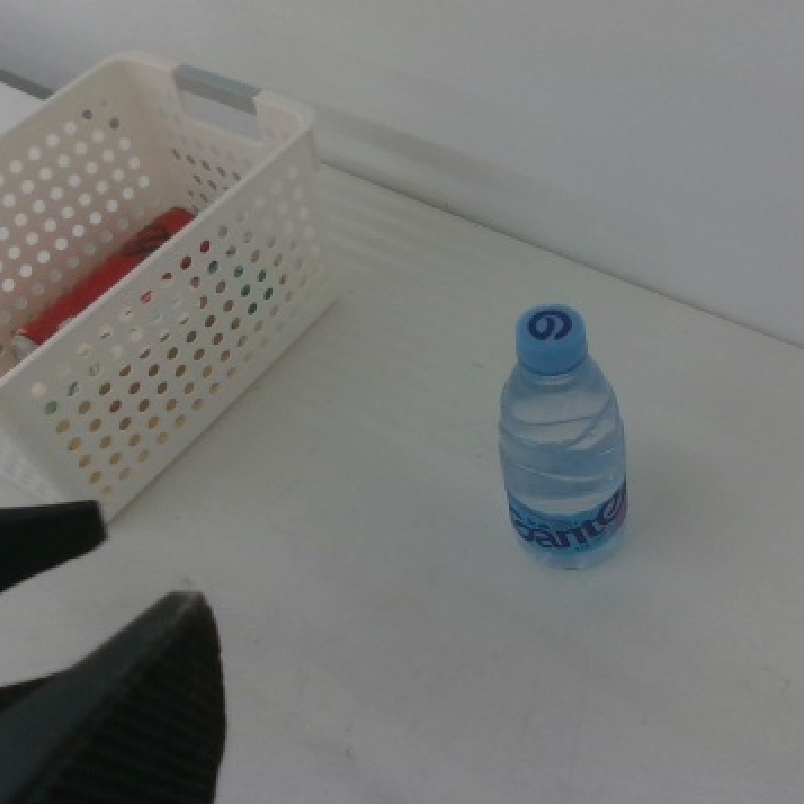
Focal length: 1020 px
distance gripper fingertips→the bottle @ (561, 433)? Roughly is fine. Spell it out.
Three hundred fifty-four millimetres
